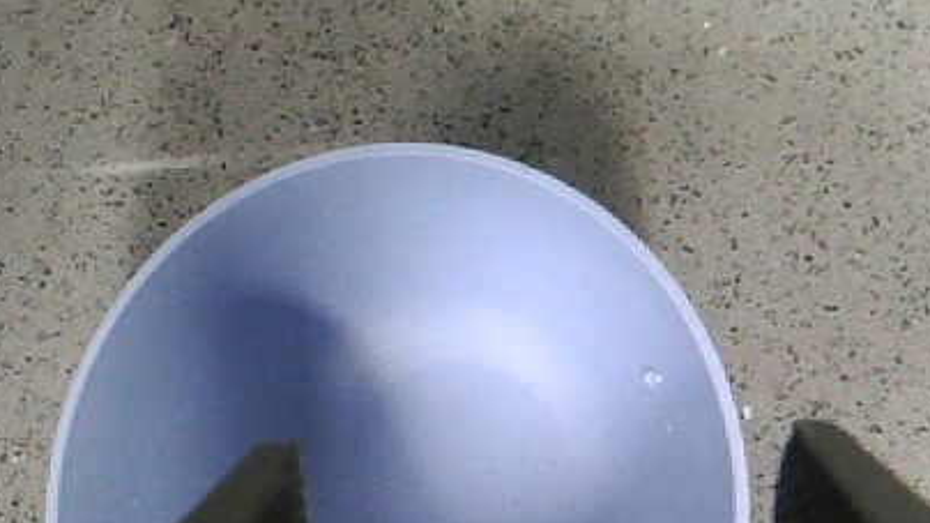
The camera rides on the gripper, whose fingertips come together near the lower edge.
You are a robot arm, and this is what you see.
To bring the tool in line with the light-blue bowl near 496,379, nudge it left.
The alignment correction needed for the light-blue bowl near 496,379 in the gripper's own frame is 1.2 cm left and 7.5 cm down.
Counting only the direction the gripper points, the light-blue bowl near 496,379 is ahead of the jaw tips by 16.4 cm.
